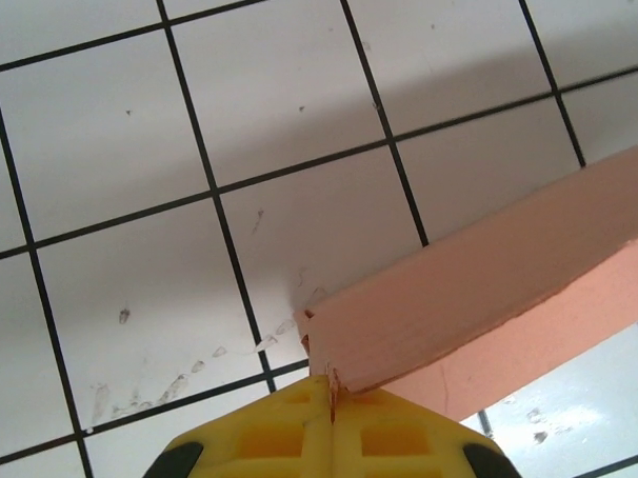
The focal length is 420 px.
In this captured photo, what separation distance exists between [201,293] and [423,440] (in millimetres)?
170

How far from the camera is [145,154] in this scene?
0.23 metres

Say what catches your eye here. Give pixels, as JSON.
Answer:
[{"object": "paper box", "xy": [494, 297]}]

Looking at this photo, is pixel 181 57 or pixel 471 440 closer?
pixel 471 440

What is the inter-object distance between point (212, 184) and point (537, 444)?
0.22 metres

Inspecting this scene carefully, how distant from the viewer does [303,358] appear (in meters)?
0.21

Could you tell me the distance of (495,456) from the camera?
0.06 metres

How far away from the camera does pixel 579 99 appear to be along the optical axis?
235 millimetres

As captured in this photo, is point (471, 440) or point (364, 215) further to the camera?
point (364, 215)

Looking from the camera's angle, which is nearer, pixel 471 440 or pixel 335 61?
pixel 471 440

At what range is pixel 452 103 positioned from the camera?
0.23m

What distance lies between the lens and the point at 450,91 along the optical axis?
0.766ft

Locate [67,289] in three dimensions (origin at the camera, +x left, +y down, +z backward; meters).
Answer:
(0.131, 0.026, -0.216)

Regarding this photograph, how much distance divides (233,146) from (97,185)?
7.5 centimetres

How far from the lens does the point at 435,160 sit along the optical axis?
22.9 centimetres

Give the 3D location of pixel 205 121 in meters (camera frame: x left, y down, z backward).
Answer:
(0.062, -0.064, -0.228)

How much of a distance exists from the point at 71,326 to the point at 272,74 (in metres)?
0.17

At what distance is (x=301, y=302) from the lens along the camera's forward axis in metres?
0.22
